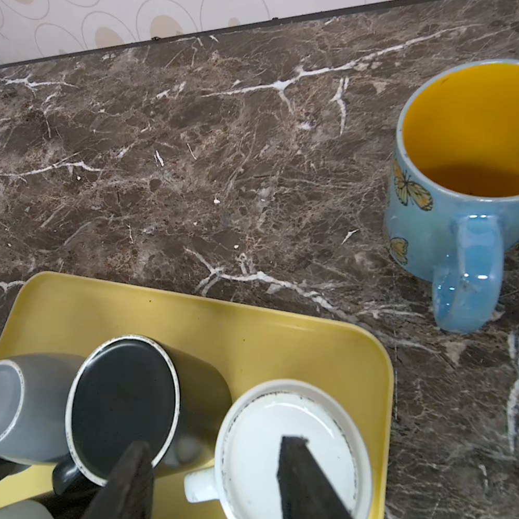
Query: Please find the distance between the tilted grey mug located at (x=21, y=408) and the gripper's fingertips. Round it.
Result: 19 cm
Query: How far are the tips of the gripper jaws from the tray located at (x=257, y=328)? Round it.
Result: 20 cm
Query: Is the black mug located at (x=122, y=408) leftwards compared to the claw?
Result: yes
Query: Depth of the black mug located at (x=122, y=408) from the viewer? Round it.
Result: 21 cm
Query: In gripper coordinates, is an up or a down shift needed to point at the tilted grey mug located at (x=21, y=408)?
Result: down
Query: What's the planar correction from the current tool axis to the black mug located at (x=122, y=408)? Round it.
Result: left by 5 cm and down by 8 cm
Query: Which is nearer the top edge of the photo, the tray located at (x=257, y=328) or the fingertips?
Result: the tray located at (x=257, y=328)
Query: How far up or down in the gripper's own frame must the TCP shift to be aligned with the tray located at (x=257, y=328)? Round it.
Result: down by 9 cm
